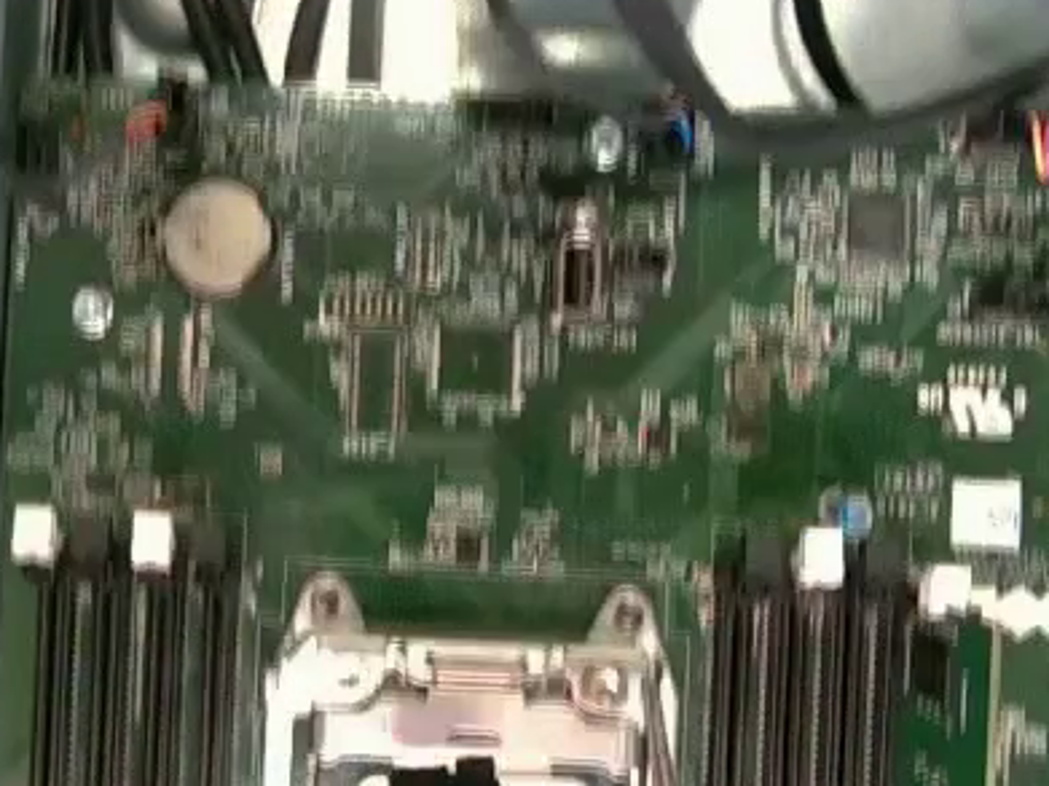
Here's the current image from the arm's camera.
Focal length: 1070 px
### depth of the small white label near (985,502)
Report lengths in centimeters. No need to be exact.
20 cm or so.

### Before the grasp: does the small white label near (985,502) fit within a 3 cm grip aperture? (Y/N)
Y

